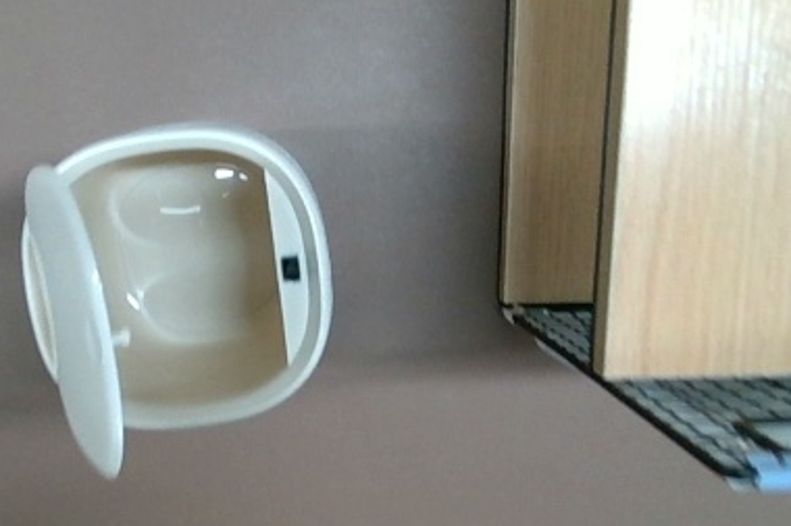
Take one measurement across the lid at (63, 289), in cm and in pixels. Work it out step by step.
True size ≈ 12.4 cm
Endpoints: (37, 169), (104, 474)
Size in the image = √((104 - 37)² + (474 - 169)²) = 312 px
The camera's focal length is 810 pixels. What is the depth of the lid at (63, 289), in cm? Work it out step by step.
Distance = focal length · true size / size in the image = 810 · 12.4 / 312 = 32.2 cm
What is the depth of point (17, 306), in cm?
49.0
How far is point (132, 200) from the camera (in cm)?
47.1
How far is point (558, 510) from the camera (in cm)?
52.4
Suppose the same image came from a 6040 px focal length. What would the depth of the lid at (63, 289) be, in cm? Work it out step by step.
Distance = focal length · true size / size in the image = 6040 · 12.4 / 312 = 240.1 cm
